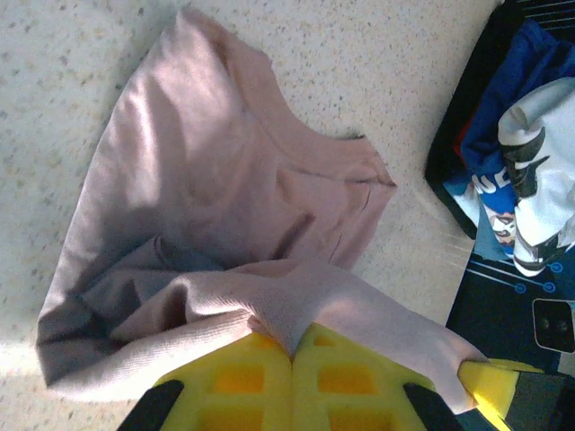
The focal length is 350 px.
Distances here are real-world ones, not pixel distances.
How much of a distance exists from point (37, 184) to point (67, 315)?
7.1 cm

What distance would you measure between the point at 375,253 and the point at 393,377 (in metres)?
0.356

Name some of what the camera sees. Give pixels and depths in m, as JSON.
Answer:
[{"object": "navy cloth t-shirt", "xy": [503, 99], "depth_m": 0.394}, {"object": "pink shirt", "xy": [225, 206], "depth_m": 0.238}]

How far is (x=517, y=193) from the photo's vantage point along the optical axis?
369 mm

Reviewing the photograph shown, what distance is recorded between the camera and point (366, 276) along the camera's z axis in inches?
16.11

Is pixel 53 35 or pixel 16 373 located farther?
pixel 16 373

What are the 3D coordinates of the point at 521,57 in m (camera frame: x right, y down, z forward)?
(0.269, -0.181, 0.398)

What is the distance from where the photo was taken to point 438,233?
0.529 meters

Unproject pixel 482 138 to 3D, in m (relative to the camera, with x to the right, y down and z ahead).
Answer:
(0.213, -0.083, 0.378)

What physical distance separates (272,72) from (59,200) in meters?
0.154

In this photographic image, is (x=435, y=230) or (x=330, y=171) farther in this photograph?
(x=435, y=230)

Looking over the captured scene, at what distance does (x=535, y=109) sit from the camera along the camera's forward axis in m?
0.346

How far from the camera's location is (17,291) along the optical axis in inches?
6.80

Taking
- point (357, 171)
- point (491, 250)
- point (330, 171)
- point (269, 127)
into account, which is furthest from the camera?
point (491, 250)

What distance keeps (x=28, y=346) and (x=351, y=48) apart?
0.305 meters

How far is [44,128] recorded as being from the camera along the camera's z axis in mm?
164

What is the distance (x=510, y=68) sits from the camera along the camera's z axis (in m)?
0.400

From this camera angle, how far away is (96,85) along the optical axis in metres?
0.174
